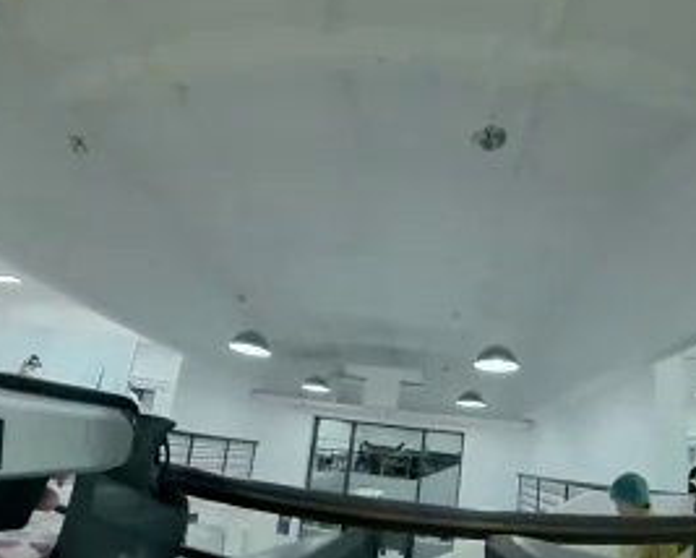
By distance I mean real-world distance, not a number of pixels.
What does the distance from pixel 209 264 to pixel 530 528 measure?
5.119 metres

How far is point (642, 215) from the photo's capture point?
290.7 centimetres

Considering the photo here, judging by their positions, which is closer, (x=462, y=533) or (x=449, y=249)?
(x=462, y=533)

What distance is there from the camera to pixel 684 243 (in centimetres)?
227.8

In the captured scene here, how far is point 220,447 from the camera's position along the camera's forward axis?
593.7 centimetres

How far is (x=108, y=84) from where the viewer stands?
3.122 meters

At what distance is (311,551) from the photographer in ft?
0.284

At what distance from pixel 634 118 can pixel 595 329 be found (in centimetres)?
234.7

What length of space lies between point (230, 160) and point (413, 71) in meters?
1.881

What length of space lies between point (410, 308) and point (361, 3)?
377.3 cm

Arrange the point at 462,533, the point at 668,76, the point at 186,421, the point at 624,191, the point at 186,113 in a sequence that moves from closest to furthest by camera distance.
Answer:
the point at 462,533 < the point at 668,76 < the point at 624,191 < the point at 186,113 < the point at 186,421

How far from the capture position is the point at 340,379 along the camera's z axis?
21.937ft

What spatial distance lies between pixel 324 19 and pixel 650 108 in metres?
2.299

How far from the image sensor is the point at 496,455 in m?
5.713

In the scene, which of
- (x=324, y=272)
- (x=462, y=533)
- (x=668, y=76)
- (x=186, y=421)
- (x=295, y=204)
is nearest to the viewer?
(x=462, y=533)

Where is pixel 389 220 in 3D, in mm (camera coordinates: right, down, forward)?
(407, -594, 3970)

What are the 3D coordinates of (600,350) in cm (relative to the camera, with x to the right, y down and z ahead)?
(267.3, 71.1, 357.4)

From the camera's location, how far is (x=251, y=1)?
2.408 meters

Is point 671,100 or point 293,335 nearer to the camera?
point 671,100

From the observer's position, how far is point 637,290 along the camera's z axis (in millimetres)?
2922

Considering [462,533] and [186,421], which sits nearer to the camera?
[462,533]

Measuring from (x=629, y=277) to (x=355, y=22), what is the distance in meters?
3.091

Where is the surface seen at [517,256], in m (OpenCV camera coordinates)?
(1.796, -0.277, 3.978)
